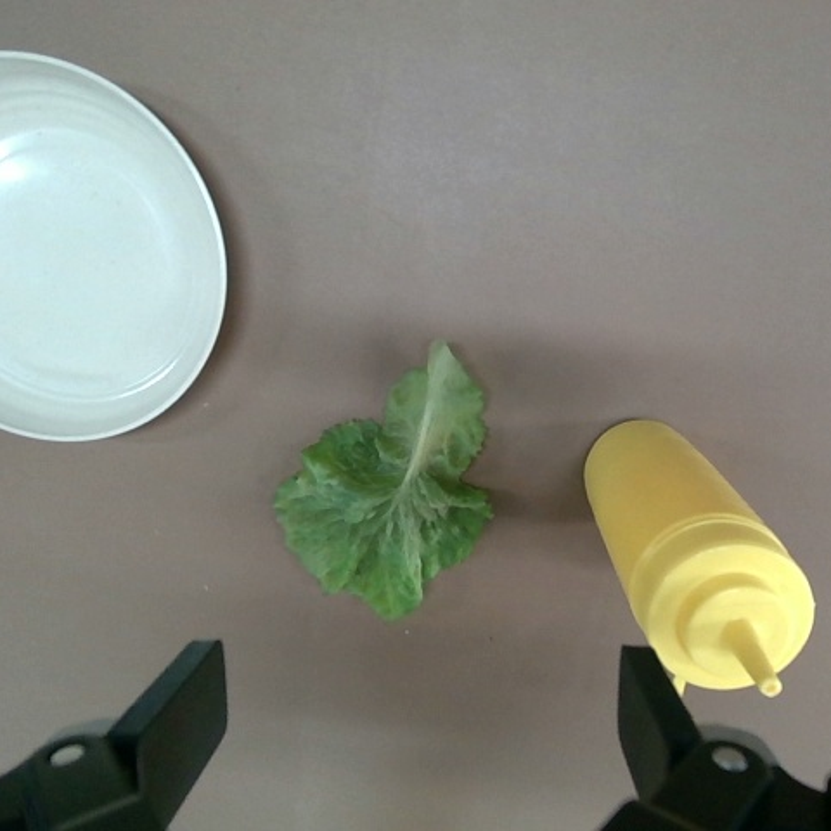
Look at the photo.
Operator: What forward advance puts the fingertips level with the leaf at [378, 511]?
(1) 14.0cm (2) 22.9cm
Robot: 2
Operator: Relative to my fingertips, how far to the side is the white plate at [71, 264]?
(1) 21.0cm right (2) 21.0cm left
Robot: 2
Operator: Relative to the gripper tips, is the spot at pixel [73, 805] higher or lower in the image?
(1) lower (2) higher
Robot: 1
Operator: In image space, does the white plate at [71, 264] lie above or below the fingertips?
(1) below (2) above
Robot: 2
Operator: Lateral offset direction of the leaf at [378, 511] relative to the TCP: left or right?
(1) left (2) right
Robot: 1
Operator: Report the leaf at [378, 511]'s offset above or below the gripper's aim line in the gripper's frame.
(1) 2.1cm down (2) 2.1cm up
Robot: 1
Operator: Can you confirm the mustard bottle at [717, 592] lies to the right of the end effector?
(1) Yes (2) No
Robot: 1
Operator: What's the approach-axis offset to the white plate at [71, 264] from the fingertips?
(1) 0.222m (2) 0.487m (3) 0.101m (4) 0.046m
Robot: 1
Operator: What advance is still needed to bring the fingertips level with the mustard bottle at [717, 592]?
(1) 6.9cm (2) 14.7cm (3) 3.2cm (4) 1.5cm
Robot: 1
